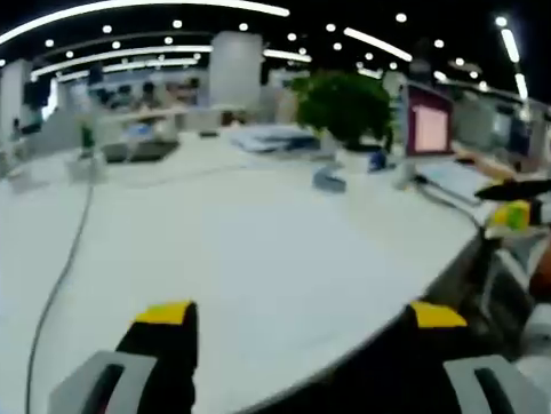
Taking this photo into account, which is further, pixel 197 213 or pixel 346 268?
pixel 197 213

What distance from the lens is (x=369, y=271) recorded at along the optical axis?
0.860 ft

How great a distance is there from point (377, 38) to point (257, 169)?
5.449 metres

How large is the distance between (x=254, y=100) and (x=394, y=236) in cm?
552.6

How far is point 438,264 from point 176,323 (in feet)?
1.011

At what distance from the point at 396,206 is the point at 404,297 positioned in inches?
9.68

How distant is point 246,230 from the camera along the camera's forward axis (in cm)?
34.2

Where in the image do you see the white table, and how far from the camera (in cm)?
[252,253], 29.5 cm

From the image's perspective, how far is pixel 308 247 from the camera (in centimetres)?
30.6

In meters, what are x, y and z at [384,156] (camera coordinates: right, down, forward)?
(0.314, -0.147, 0.650)

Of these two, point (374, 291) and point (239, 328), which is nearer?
point (239, 328)

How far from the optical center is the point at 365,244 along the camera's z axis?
314 mm

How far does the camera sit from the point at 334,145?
2.243 ft

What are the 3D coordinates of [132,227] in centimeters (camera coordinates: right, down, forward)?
(-22.2, 3.3, 33.1)

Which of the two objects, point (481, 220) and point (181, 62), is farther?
point (181, 62)

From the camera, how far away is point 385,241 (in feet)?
1.038

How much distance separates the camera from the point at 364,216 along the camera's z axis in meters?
0.385

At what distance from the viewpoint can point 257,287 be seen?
24.1cm
